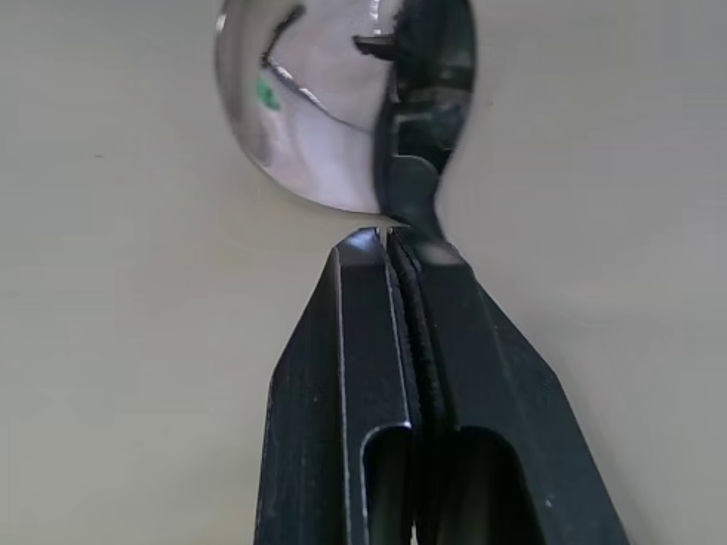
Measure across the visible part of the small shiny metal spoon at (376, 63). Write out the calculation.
True span ≈ 4.7 cm
Opposite edges: (216, 28), (472, 84)
Span in the image = √((472 - 216)² + (84 - 28)²) = 262 px
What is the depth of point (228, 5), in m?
0.094
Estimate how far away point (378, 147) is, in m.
0.105
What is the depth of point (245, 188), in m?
0.105
